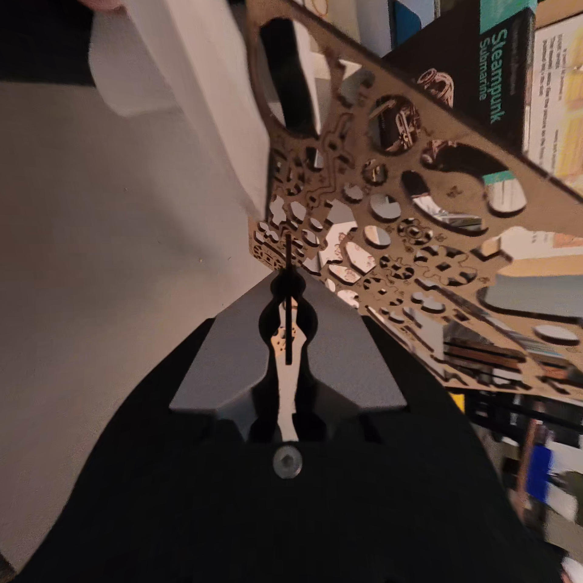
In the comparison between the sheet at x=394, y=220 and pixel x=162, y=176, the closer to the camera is the sheet at x=394, y=220.
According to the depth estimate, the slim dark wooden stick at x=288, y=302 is 13.1 centimetres from the camera.
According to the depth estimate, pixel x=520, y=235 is 36.8 centimetres from the camera.
